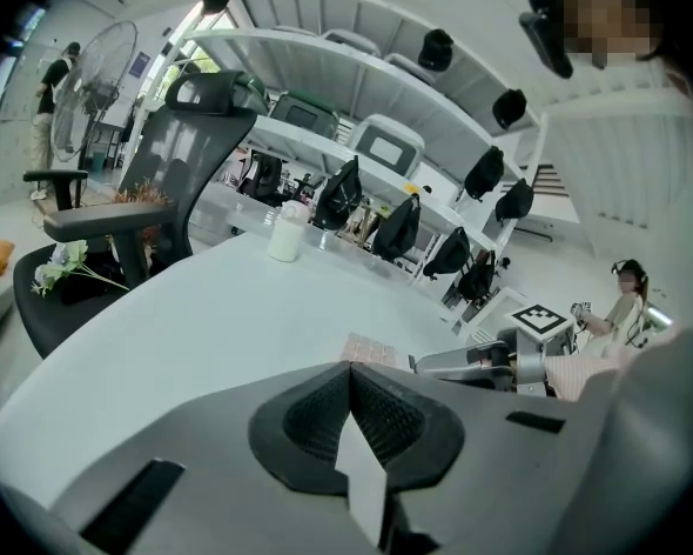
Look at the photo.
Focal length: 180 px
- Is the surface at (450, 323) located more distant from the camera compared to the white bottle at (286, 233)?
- Yep
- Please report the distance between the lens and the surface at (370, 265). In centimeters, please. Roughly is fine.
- The surface at (370, 265) sits about 90 centimeters away.
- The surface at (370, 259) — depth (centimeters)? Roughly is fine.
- It's 105 centimeters away.
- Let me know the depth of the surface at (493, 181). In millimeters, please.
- 551 millimeters from the camera.
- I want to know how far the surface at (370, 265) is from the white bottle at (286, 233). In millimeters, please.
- ~590 millimeters
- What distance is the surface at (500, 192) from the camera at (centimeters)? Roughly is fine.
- It's roughly 106 centimeters from the lens.
